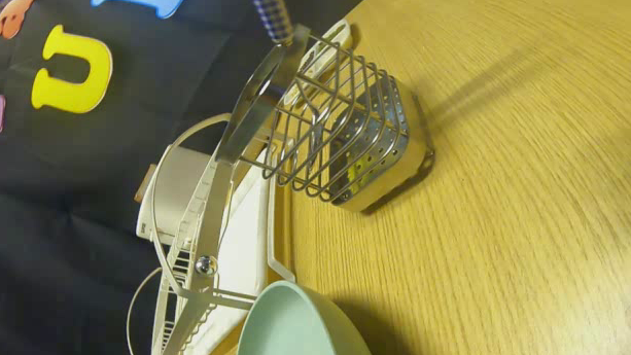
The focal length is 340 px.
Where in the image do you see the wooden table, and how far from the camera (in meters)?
[587,190], 0.092 meters

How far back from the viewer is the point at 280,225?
0.30 m

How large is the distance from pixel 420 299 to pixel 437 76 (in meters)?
0.16

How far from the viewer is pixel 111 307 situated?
83.2 cm

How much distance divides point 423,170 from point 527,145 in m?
0.06

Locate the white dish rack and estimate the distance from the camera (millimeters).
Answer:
(205, 252), 231 millimeters

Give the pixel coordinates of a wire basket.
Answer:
(343, 134)

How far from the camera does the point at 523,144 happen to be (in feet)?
0.41

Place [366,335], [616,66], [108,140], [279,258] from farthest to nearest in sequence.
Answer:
[108,140], [279,258], [366,335], [616,66]

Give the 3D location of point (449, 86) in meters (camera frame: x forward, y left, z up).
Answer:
(0.192, -0.077, 0.069)

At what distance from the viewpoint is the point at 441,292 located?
12.6 centimetres

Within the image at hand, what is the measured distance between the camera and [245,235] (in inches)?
14.62

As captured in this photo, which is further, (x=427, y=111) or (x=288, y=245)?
(x=288, y=245)

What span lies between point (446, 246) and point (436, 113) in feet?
0.31

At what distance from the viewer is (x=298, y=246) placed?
0.27 m

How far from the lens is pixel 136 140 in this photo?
862 millimetres

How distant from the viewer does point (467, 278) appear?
0.388 ft

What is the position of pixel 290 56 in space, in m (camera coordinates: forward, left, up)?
(0.142, 0.013, 0.063)

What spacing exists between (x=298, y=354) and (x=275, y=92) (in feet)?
0.55

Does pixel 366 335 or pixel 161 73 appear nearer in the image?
pixel 366 335
